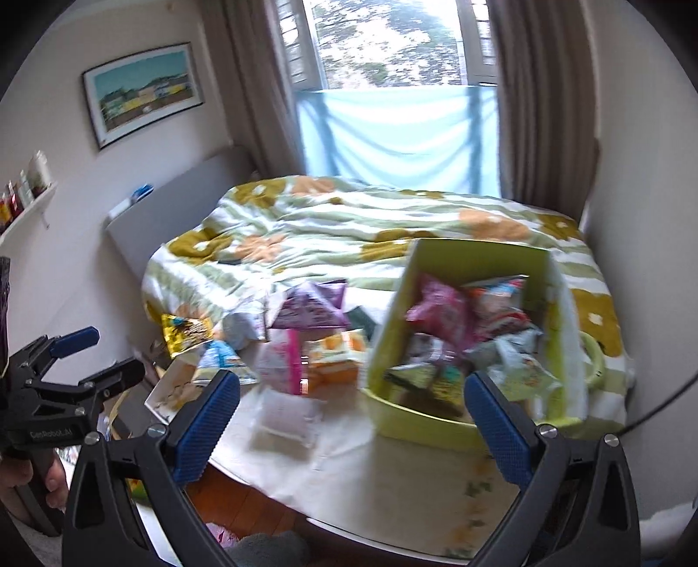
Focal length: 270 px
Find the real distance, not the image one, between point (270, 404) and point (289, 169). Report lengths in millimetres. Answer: 1579 millimetres
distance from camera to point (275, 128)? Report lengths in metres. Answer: 1.358 metres
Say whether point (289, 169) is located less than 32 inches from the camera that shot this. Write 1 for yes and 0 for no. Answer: 0
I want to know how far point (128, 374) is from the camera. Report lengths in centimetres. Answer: 12.7 centimetres
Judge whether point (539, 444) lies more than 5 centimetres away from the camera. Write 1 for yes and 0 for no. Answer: 1
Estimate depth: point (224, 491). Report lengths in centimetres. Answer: 84.0 centimetres
